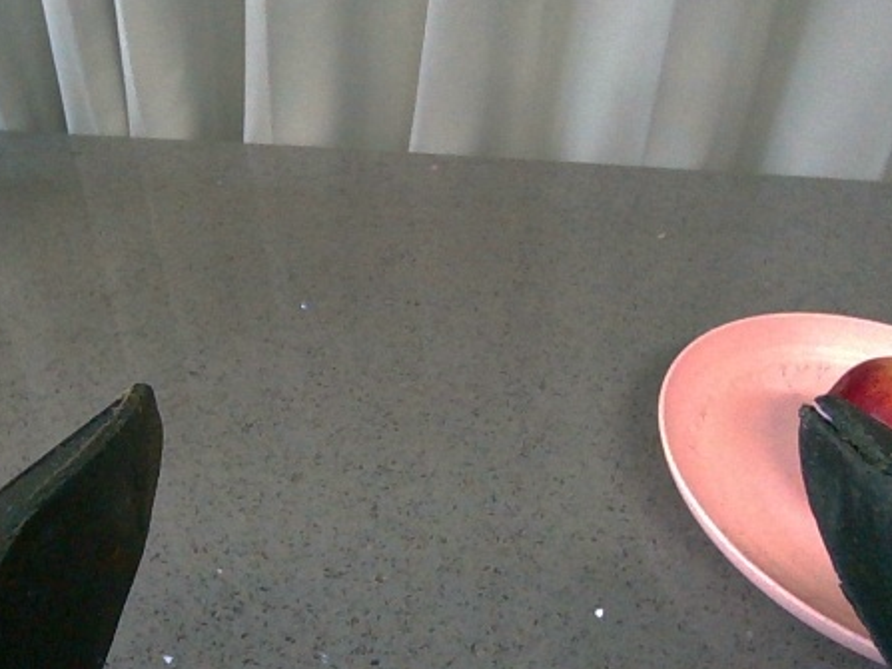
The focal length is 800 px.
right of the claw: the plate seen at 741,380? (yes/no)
Yes.
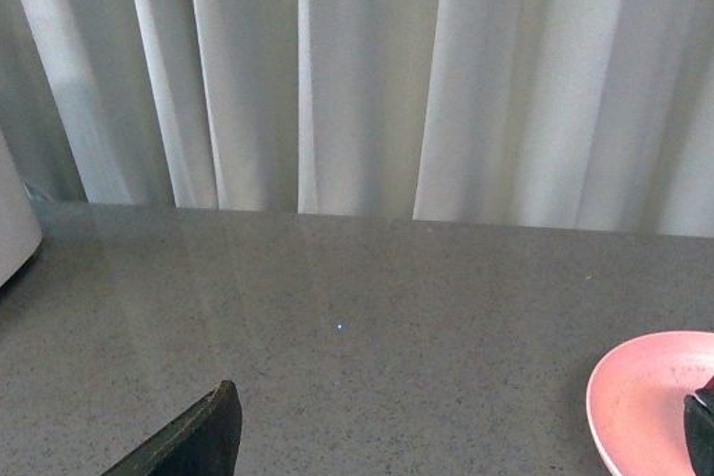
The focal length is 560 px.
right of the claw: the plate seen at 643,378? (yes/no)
Yes.
